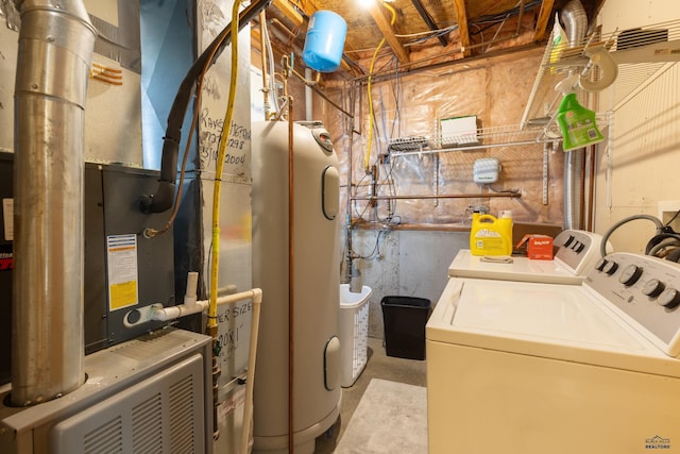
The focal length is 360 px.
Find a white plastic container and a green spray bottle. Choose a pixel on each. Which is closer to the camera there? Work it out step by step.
White plastic container: pixel (353, 333), depth ≈ 197.3 cm
Green spray bottle: pixel (576, 123), depth ≈ 146.4 cm
Depths: 146.4 < 197.3
Answer: green spray bottle
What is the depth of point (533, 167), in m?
2.185
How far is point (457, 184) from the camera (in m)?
2.392
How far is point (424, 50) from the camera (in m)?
2.466
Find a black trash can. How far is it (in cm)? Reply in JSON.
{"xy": [405, 325], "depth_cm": 230.1}
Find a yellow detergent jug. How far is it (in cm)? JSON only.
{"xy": [491, 234], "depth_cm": 172.1}
